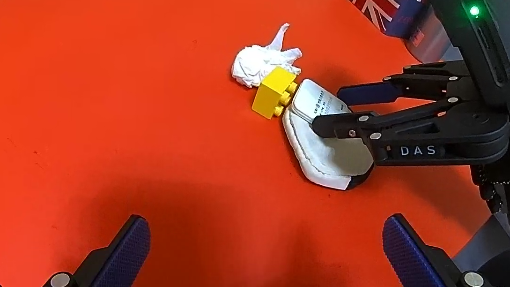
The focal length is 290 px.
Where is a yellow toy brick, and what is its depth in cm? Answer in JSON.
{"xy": [275, 92], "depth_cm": 21.8}
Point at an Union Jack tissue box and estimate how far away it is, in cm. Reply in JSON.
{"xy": [395, 5], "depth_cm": 39.3}
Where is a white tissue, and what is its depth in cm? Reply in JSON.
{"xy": [254, 62], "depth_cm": 23.6}
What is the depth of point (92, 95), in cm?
20.3
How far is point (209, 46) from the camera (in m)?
0.279
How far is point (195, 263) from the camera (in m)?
0.154
